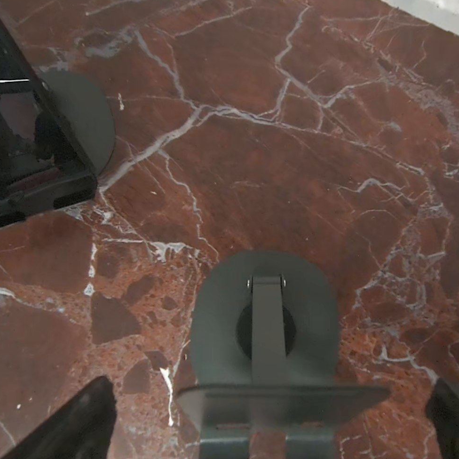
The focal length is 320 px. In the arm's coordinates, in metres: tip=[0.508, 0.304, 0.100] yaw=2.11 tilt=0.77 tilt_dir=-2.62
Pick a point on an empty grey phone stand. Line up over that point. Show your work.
Empty grey phone stand: pixel (264, 312)
Spot straight below the gripper: (263, 357)
Error right in the image ≈ 0.000 m
Error up in the image ≈ 0.022 m
Image right, in the arm's axes = (cos(yaw), sin(yaw)) = (cos(2.11), sin(2.11)) = (-0.513, 0.858)
Image up, in the arm's axes = (-sin(yaw), cos(yaw)) = (-0.858, -0.513)
Move = error right * image right + error up * image up = 0.000 * (-0.513, 0.858) + 0.022 * (-0.858, -0.513) = (-0.019, -0.011) m
New position = tip + move = (0.508, 0.304) + (-0.019, -0.011) = (0.489, 0.293) m
Distance to move = sqrt((-0.019)^2 + (-0.011)^2) = 0.022 m
Lined up to begin with (within 0.02 m)? 0.022 >= 0.02, so no
